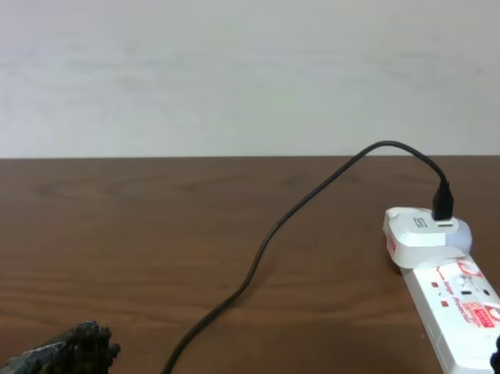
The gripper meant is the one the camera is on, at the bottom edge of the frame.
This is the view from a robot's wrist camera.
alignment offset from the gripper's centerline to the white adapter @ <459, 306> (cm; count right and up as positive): 13, -12
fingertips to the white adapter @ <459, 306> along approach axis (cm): 17
